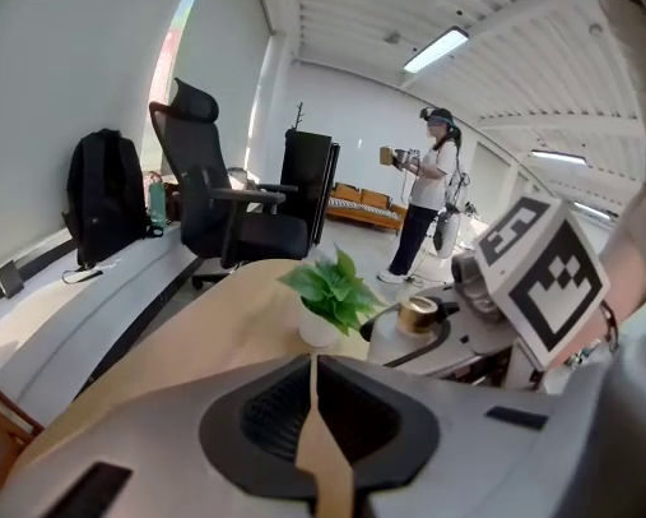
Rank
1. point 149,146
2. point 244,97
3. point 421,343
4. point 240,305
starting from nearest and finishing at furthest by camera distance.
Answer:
point 421,343, point 240,305, point 149,146, point 244,97

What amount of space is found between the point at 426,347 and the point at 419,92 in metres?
4.66

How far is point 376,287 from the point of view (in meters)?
1.71

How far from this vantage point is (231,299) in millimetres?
447

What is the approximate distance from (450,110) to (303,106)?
299.0cm

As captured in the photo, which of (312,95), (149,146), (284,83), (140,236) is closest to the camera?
(140,236)

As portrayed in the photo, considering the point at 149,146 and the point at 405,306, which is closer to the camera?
the point at 405,306

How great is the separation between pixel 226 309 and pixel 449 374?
439 mm

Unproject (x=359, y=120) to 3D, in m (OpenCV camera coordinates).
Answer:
(0.706, -2.567, 3.123)

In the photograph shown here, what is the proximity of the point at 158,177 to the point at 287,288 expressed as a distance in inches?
33.19

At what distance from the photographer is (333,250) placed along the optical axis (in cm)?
223.2

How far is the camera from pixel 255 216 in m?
1.05

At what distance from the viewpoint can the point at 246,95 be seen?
5.768ft

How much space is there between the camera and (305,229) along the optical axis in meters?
1.07

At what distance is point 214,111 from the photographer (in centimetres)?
80.8

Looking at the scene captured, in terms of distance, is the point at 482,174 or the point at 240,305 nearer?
the point at 240,305

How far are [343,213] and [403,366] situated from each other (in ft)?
11.18

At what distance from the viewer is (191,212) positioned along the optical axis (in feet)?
2.27

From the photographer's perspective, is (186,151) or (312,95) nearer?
(186,151)

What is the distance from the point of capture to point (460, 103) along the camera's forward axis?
2.85m

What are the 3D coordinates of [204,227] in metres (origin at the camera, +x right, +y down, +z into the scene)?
(-0.534, -0.143, 0.779)

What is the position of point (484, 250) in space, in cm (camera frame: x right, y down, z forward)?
(13.5, -0.7, 13.5)

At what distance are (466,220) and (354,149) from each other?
2.92 metres
